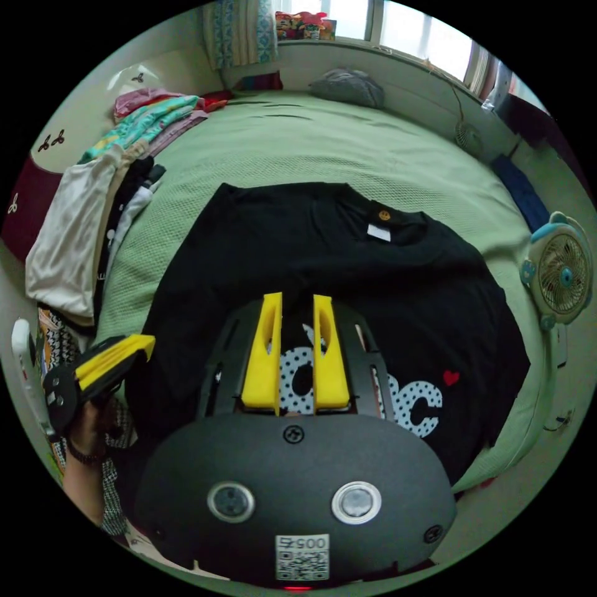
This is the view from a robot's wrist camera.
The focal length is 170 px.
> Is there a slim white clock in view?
No.
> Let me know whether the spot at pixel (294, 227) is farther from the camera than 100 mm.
Yes.
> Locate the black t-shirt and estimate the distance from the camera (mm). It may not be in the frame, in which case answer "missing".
(311, 249), 208 mm
